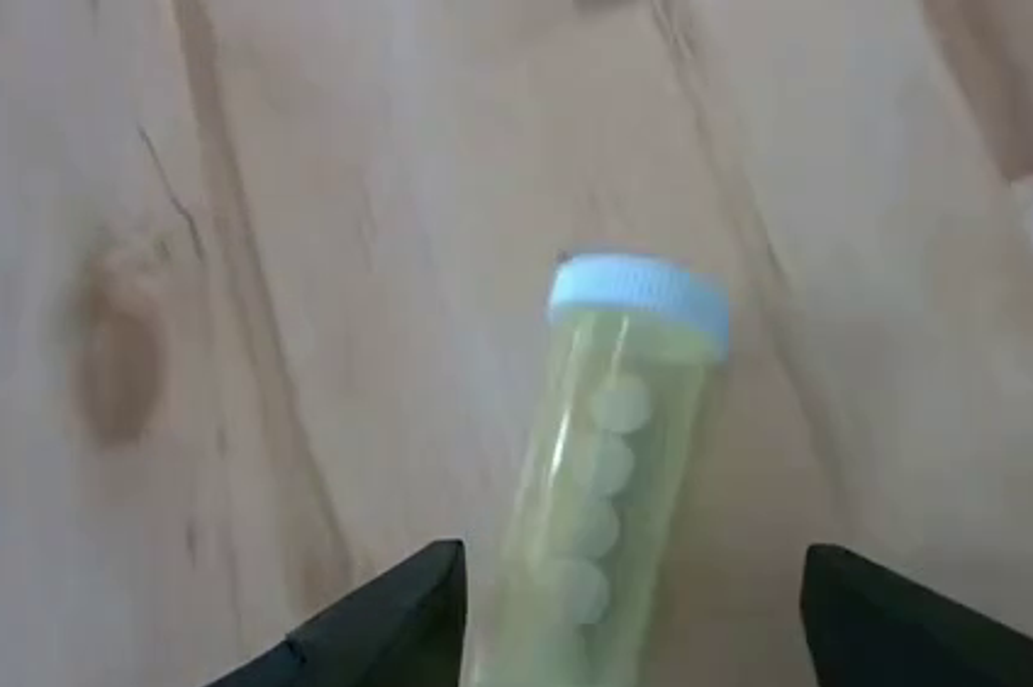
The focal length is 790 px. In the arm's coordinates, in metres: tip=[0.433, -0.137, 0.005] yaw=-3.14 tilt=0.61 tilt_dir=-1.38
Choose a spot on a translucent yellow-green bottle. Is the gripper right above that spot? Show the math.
Translucent yellow-green bottle: at (600, 524)
Going straight down, the gripper lands at: (654, 589)
Gap right in the image ≈ -0.008 m
Gap up in the image ≈ 0.010 m
Image right, in the arm's axes = (cos(yaw), sin(yaw)) = (cos(-3.14), sin(-3.14)) = (-1.000, -0.002)
Image up, in the arm's axes = (-sin(yaw), cos(yaw)) = (0.002, -1.000)
Move = gap right × image right + gap up × image up = -0.008 × (-1.000, -0.002) + 0.010 × (0.002, -1.000) = (0.008, -0.010) m
Target = tip + move = (0.433, -0.137) + (0.008, -0.010) = (0.441, -0.147) m
Distance to move = √(0.008² + (-0.010)²) = 0.013 m
Lined up (within 0.02 m)? 0.013 < 0.02, so yes
